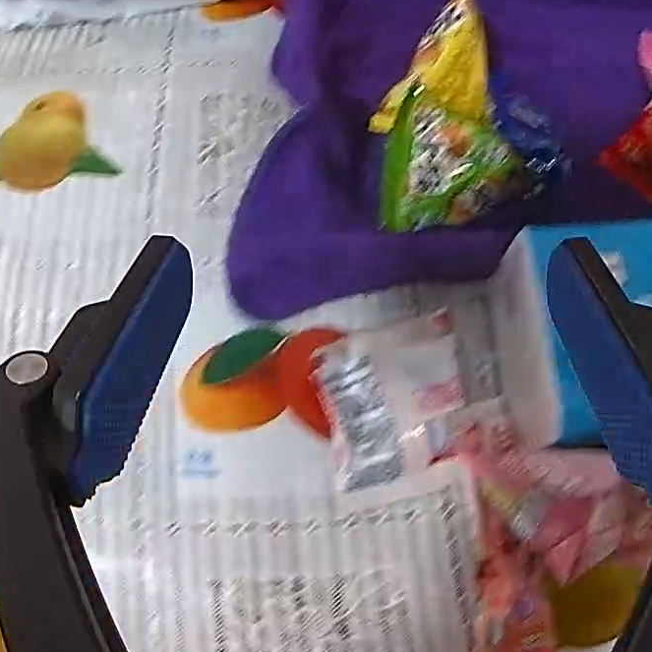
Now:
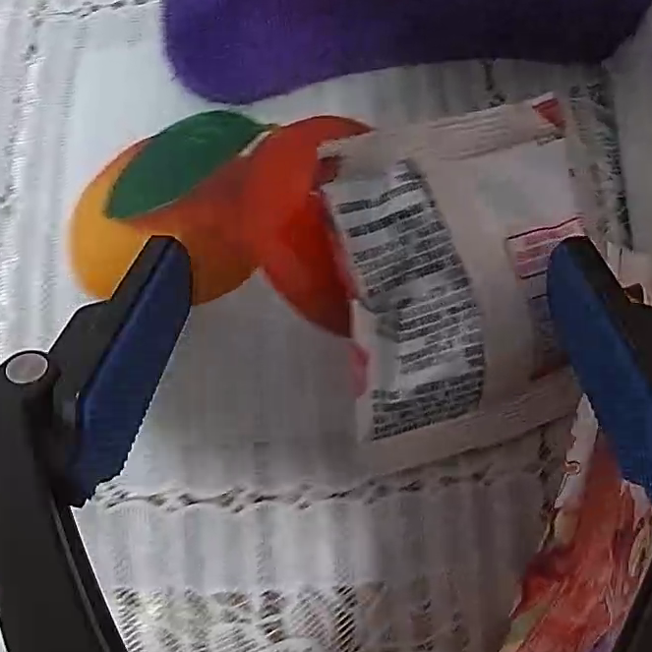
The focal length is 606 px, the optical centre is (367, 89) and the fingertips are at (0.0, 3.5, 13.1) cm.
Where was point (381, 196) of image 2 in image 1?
[348, 371]
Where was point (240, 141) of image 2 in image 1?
[272, 343]
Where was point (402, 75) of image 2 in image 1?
[363, 298]
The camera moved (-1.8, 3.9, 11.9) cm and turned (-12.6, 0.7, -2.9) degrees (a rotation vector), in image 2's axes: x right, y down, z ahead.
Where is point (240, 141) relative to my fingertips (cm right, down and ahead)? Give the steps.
Same point in image 1: (272, 343)
Lens distortion: too large to triangulate
Depth ~ 13.8 cm
Right of the camera = (x - centre x) * depth / focal length = (240 - 367) * 13.8 / 606 = -2.9 cm
Down from the camera = (y - centre y) * depth / focal length = (141 - 89) * 13.8 / 606 = 1.2 cm
From the fingertips = (right, down, depth) - fingertips = (-2.9, 1.2, 13.8) - (0.0, 3.5, 13.1) = (-2.9, -2.3, 0.7) cm
Would the fingertips close on that exact spot? no
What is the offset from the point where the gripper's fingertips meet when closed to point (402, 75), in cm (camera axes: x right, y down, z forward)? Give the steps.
Same point in image 1: (363, 298)
Lens distortion: too large to triangulate
Depth ~ 15.4 cm
Right of the camera = (x - centre x) * depth / focal length = (402 - 367) * 15.4 / 606 = 0.9 cm
Down from the camera = (y - centre y) * depth / focal length = (75 - 89) * 15.4 / 606 = -0.4 cm
From the fingertips = (right, down, depth) - fingertips = (0.9, -0.4, 15.4) - (0.0, 3.5, 13.1) = (0.9, -3.9, 2.3) cm
Would the fingertips close on that exact spot? no
